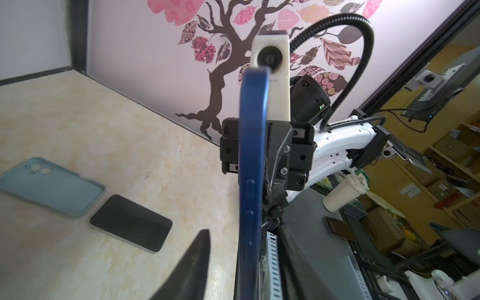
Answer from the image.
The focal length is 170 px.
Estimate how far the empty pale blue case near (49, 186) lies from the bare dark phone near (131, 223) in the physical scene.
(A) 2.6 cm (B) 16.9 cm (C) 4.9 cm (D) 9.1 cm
(B)
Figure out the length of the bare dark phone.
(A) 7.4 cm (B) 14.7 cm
(B)
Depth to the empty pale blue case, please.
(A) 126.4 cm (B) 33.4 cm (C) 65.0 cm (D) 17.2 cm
(B)
